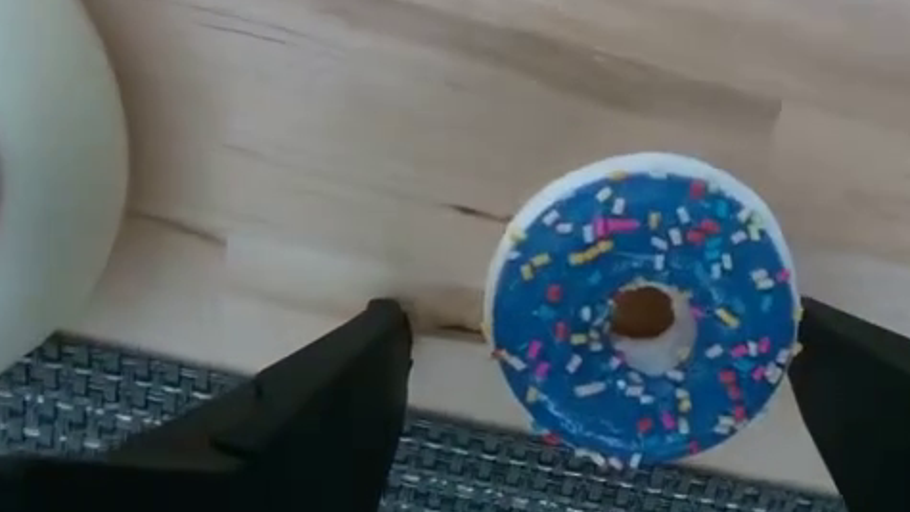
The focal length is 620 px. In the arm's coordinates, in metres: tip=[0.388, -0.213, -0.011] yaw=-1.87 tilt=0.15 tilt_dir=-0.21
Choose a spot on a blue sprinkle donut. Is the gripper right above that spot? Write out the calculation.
Blue sprinkle donut: at (646, 311)
Going straight down, the gripper lands at: (602, 321)
Offset right in the image ≈ 0.006 m
Offset up in the image ≈ 0.006 m
Image right, in the arm's axes = (cos(yaw), sin(yaw)) = (cos(-1.87), sin(-1.87)) = (-0.295, -0.956)
Image up, in the arm's axes = (-sin(yaw), cos(yaw)) = (0.956, -0.295)
Move = offset right × image right + offset up × image up = 0.006 × (-0.295, -0.956) + 0.006 × (0.956, -0.295) = (0.004, -0.008) m
Target = tip + move = (0.388, -0.213) + (0.004, -0.008) = (0.392, -0.221) m
Length of the move = √(0.004² + (-0.008)²) = 0.009 m
Lined up (within 0.02 m)? 0.009 < 0.02, so yes
